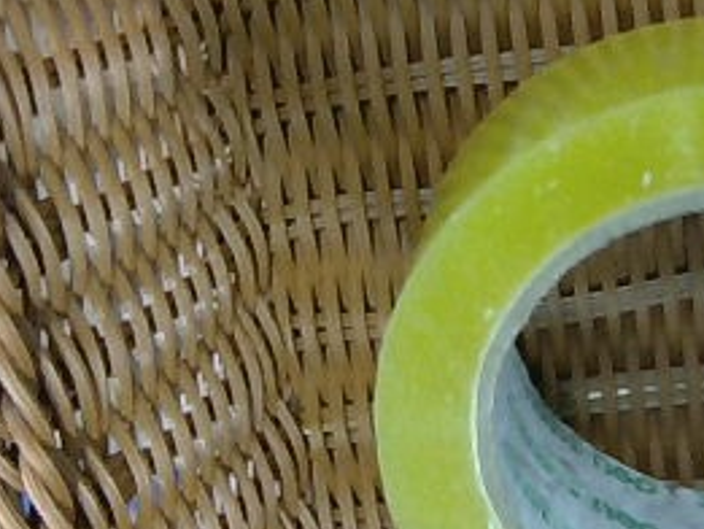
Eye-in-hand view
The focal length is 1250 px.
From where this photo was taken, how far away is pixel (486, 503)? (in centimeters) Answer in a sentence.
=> Pixel (486, 503) has a depth from the camera of 18.5cm.
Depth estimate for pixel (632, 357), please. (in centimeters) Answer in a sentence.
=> The estimated depth of pixel (632, 357) from the camera is 23.0cm.
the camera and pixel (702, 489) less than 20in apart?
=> yes
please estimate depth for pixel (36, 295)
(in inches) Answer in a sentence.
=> The range from the camera to pixel (36, 295) is 7.1in.
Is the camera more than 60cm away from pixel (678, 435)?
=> no
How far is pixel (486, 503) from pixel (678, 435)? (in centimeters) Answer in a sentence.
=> Pixel (486, 503) and pixel (678, 435) sit about 6.4cm from each other.
